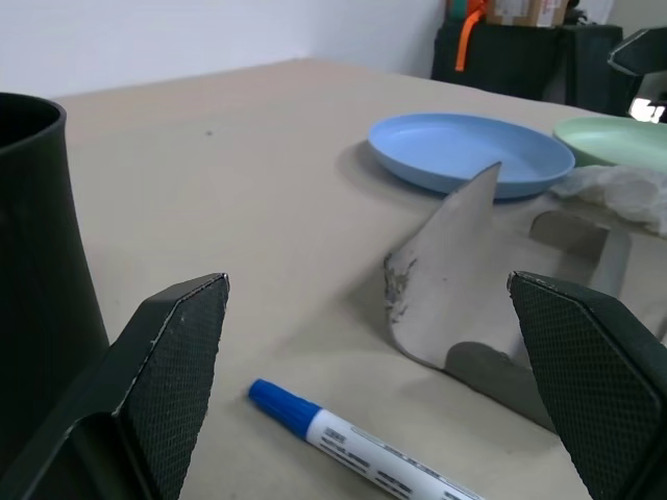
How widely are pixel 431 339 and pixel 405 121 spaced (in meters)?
0.297

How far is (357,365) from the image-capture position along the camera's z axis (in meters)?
0.165

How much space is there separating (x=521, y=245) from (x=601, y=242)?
42 millimetres

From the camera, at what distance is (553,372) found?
8.2cm

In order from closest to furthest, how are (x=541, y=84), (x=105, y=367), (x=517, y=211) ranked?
(x=105, y=367)
(x=517, y=211)
(x=541, y=84)

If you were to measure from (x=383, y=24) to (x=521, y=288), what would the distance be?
36.91 inches

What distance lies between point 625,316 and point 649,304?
183 millimetres

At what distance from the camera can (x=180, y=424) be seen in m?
0.070

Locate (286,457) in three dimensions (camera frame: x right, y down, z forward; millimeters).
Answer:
(-16, 67, 133)

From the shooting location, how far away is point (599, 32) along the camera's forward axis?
3.006 feet

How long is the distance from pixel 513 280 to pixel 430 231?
77mm

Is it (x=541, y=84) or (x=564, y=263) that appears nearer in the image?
(x=564, y=263)

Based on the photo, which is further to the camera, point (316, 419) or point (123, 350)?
point (316, 419)

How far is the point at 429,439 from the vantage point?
14.0cm

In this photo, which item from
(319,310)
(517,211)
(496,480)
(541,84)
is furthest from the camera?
(541,84)

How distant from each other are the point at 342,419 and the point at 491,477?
0.166ft

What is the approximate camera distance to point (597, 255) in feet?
0.748

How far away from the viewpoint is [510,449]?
137 mm

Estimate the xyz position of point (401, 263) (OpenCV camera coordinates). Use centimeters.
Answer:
(2.5, 0.4, 15.9)

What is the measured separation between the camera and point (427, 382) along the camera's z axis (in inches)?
6.23

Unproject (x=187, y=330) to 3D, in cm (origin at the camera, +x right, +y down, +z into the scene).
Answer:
(-2.7, 1.4, 7.4)

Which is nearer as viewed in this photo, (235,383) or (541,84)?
(235,383)

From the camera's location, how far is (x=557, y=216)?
23.7 centimetres
